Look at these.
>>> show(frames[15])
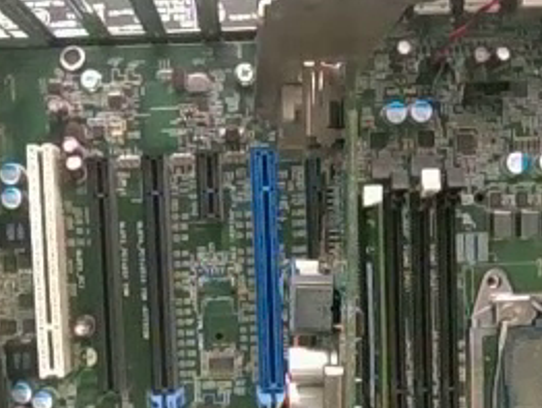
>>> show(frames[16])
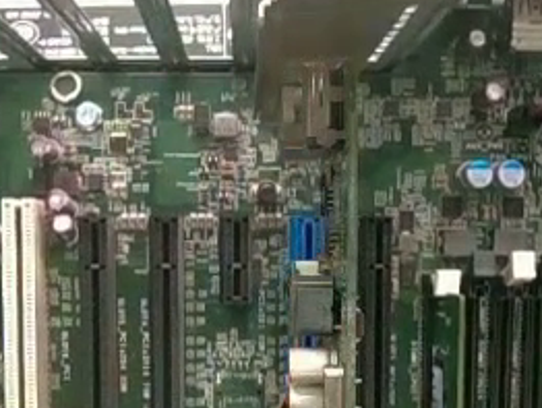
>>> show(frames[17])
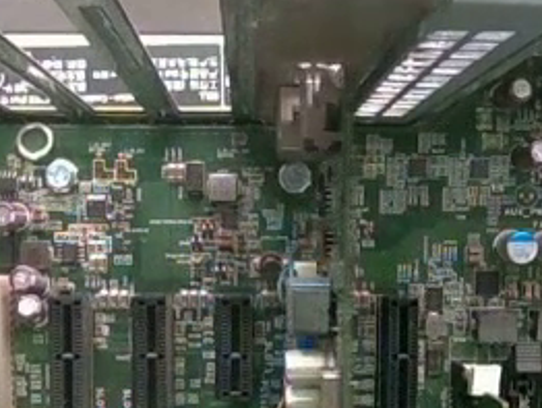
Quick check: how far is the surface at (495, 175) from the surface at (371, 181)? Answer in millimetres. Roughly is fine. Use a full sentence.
From the surface at (495, 175) to the surface at (371, 181) it is 32 millimeters.
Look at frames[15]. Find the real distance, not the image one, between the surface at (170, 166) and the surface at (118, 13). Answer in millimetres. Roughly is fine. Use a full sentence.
The direct distance between the surface at (170, 166) and the surface at (118, 13) works out to 60 millimeters.
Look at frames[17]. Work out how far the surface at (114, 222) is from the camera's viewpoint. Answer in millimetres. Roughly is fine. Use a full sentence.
Seen from the camera, the surface at (114, 222) lies at a depth of 206 millimeters.
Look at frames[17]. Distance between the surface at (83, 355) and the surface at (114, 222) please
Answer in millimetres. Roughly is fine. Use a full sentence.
The distance of the surface at (83, 355) from the surface at (114, 222) is about 34 millimeters.
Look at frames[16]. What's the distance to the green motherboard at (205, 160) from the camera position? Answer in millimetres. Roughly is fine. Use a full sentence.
The range from the camera to the green motherboard at (205, 160) is 245 millimeters.
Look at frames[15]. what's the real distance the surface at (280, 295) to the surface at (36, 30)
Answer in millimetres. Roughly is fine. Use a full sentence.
The surface at (280, 295) and the surface at (36, 30) are 130 millimeters apart.
